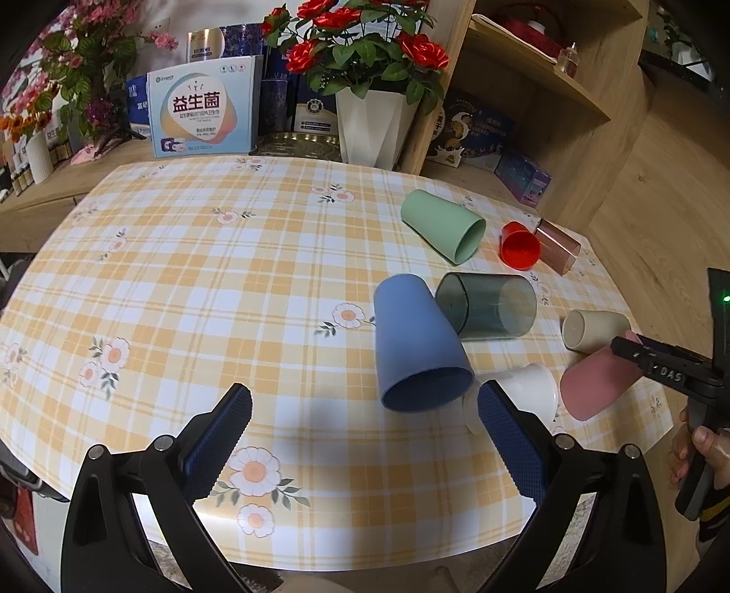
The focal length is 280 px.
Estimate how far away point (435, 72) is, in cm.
34.9
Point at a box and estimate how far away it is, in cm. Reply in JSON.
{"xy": [520, 174], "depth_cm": 65.6}
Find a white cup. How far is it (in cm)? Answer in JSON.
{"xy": [530, 386], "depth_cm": 19.0}
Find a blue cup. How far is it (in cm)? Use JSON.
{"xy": [422, 363], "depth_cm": 17.7}
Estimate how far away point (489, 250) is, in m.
0.415
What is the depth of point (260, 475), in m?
0.166
